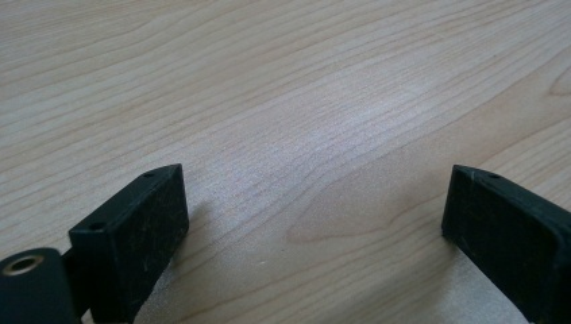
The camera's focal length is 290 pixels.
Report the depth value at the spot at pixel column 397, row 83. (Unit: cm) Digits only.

13.0

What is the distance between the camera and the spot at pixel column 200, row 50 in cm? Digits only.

13.9

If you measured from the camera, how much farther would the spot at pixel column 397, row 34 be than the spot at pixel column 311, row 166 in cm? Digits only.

3.3

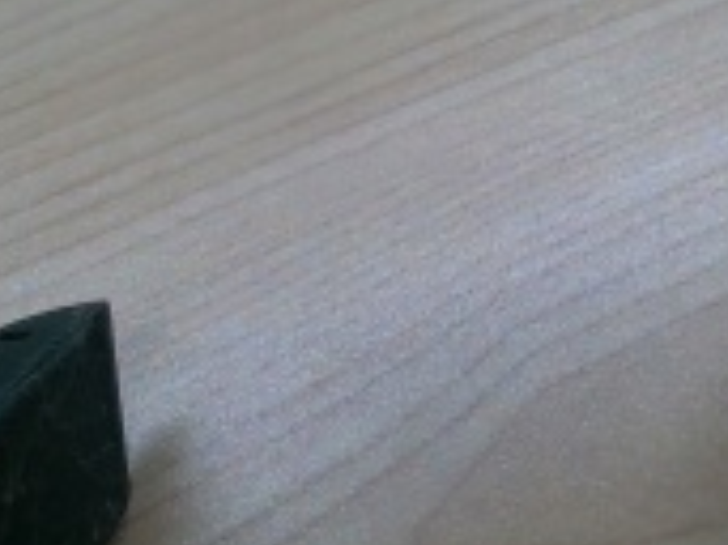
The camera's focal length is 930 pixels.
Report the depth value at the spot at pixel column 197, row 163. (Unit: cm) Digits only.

12.6

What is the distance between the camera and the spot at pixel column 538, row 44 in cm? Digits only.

13.4

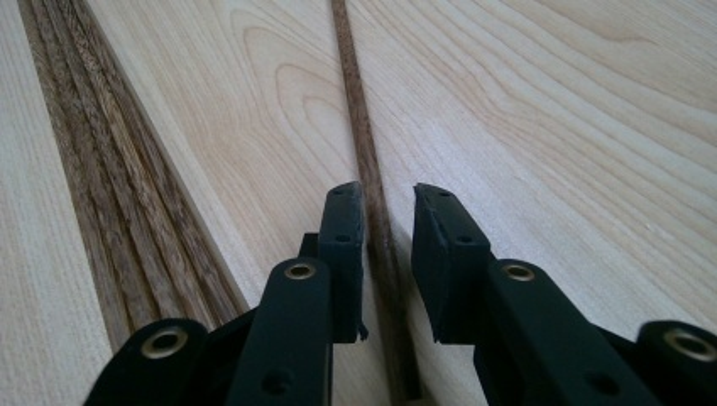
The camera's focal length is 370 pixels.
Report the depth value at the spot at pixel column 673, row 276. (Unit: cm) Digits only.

10.4

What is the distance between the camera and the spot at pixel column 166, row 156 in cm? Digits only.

13.1

